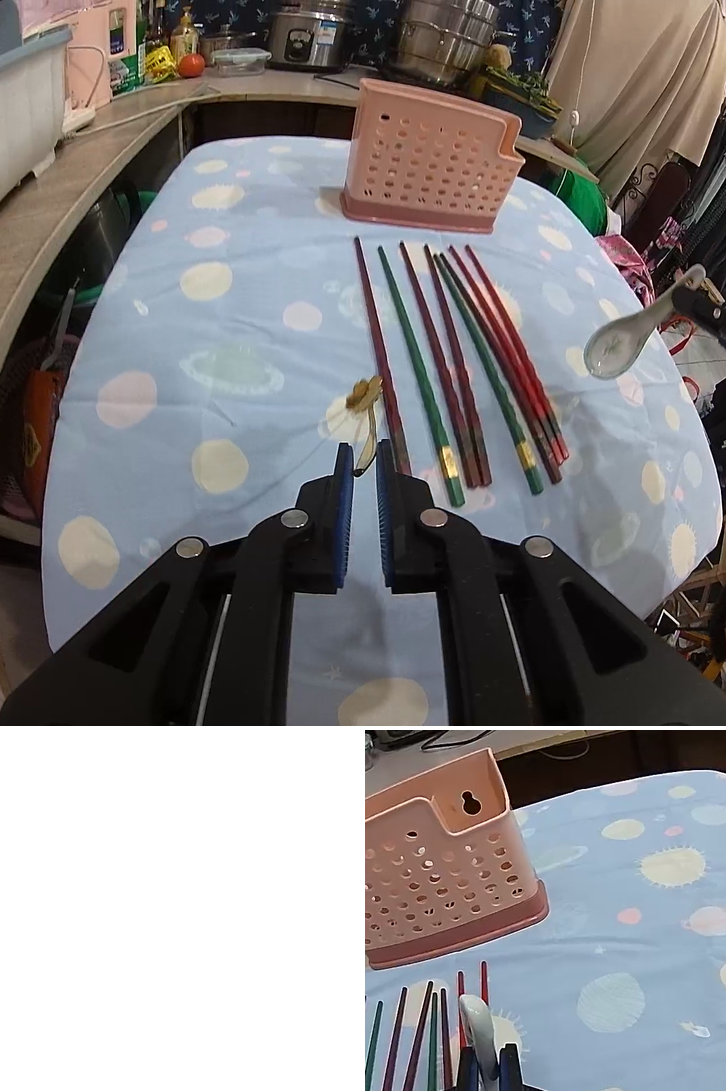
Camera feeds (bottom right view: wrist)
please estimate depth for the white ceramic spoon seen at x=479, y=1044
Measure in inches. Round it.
Roughly 4 in from the viewpoint.

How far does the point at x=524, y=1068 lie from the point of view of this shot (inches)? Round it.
10 in or so.

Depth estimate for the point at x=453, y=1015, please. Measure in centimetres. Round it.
Around 31 cm.

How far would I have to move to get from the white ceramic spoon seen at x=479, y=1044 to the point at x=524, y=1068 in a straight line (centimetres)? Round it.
roughly 16 cm

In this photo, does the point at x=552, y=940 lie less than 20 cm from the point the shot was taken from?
no

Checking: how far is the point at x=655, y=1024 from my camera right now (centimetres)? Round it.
It's roughly 26 cm from the lens.

